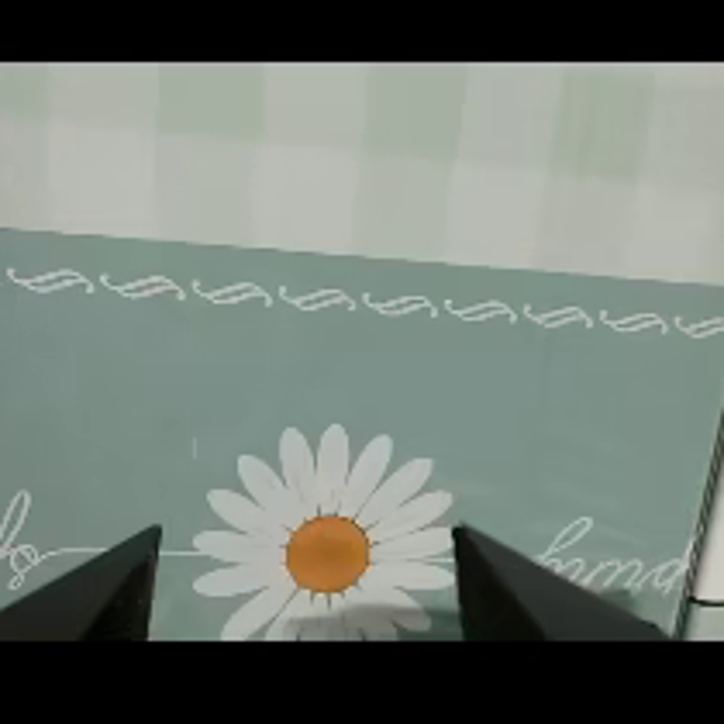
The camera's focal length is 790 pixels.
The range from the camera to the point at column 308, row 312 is 13.0 in.
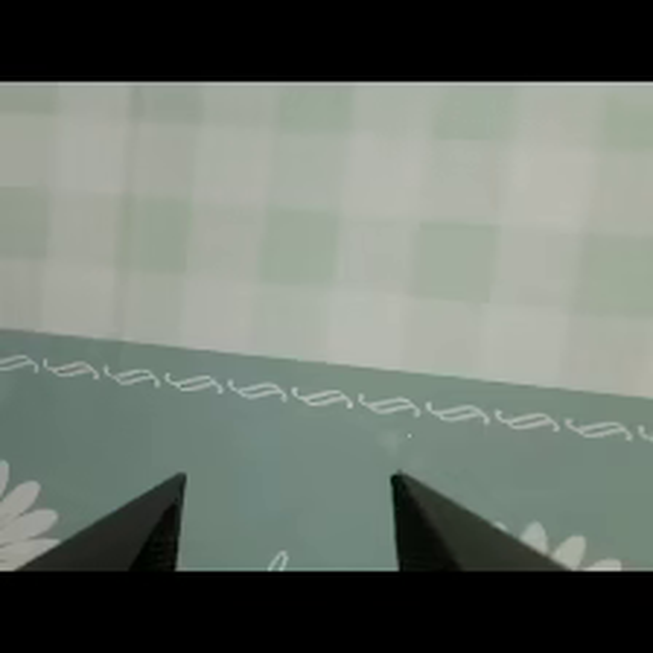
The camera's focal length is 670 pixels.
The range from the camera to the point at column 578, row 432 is 13.2 in.
